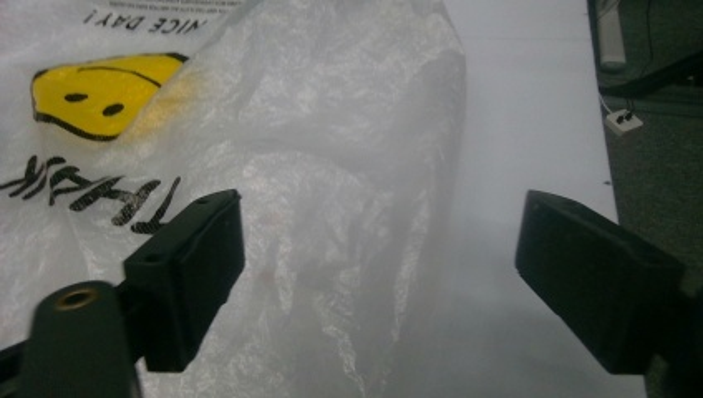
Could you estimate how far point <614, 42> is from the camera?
roughly 113.3 cm
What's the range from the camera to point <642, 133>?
roughly 97.5 cm
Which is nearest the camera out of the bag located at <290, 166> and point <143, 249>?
point <143, 249>
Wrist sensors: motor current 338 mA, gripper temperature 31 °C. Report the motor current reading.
338 mA
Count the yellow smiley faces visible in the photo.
There is one yellow smiley face.
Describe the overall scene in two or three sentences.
A crinkled, translucent plastic bag with black lettering and a yellow printed design lies on a white tabletop. Two dark gripper fingers reach in from the left and right sides of the view. Beyond the table's edge, a dark floor with some cables can be seen.
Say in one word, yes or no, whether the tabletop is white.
Yes
